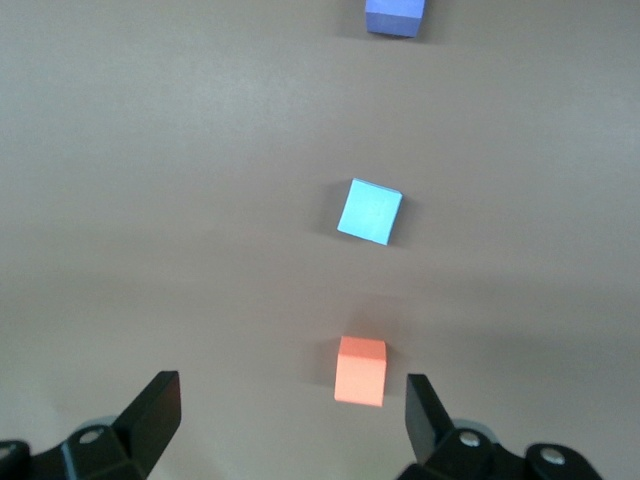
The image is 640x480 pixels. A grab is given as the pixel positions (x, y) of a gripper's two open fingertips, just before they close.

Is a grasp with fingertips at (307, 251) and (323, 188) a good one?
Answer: No

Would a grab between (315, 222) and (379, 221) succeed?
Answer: No

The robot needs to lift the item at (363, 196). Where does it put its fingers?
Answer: [[338, 201], [400, 219]]

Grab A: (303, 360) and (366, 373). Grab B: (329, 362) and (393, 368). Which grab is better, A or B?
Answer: B

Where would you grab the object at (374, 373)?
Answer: [[330, 365], [391, 372]]

